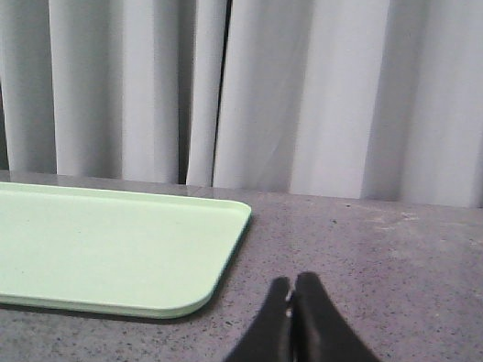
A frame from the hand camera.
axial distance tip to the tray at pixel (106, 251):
294 mm.
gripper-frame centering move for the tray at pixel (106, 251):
Left: 185 mm, down: 145 mm.
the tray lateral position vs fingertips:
Left: 185 mm.
